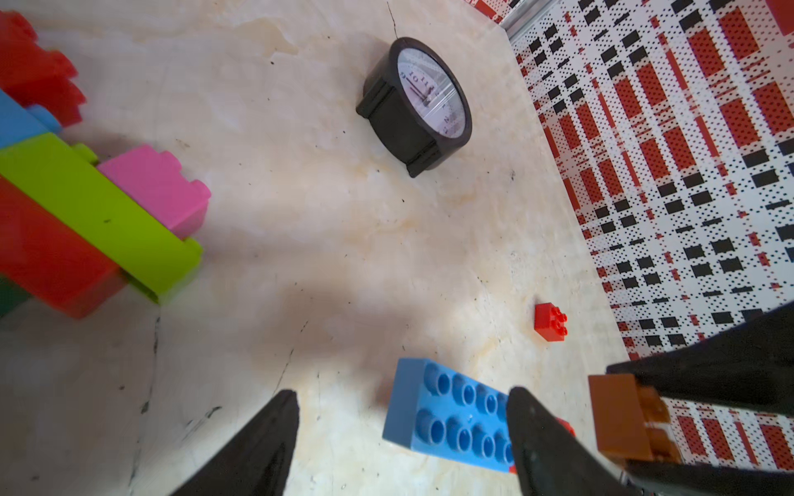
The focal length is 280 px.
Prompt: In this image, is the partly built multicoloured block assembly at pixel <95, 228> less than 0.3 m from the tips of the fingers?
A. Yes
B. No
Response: A. Yes

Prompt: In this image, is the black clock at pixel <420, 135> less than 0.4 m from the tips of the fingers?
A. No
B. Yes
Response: B. Yes

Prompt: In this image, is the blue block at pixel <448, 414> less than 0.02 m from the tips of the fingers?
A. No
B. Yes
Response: A. No

